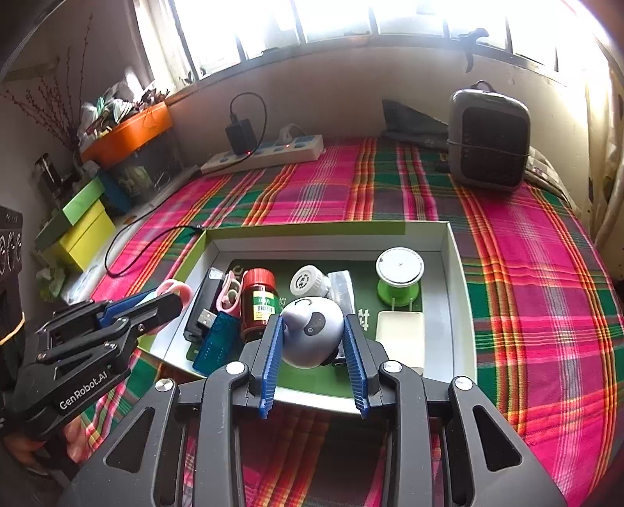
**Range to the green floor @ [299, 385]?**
approximately 14.9 centimetres

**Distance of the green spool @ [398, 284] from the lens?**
approximately 15.1 centimetres

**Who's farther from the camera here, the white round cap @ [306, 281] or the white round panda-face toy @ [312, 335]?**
the white round cap

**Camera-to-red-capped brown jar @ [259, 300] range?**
approximately 16.8 centimetres

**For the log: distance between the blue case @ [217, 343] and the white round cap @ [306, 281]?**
approximately 8.3 centimetres

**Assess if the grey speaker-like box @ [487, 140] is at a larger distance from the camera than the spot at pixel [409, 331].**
yes

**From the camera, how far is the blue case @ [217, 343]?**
approximately 16.3 centimetres

